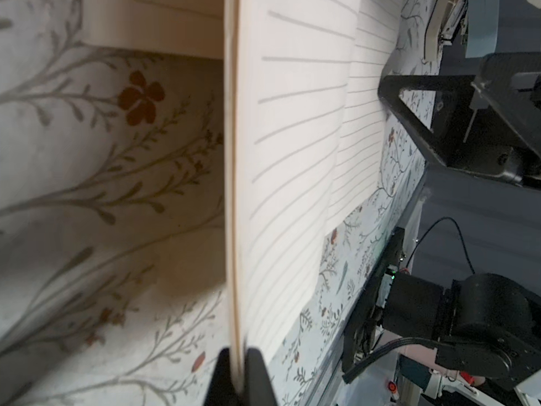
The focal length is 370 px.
Would you say the spot at pixel (65, 113) or the spot at pixel (476, 13) is farther from the camera?
[A] the spot at pixel (476, 13) [B] the spot at pixel (65, 113)
=> A
Camera-to-spot at pixel (486, 203) range?
[A] 1328 mm [B] 659 mm
=> B
How far is the spot at pixel (188, 131) from me, looking through this camera?
[A] 184 mm [B] 110 mm [C] 66 mm
=> B
How far is the spot at pixel (43, 51) from me, looking through this camera?
[A] 67 mm [B] 30 mm [C] 45 mm
=> A
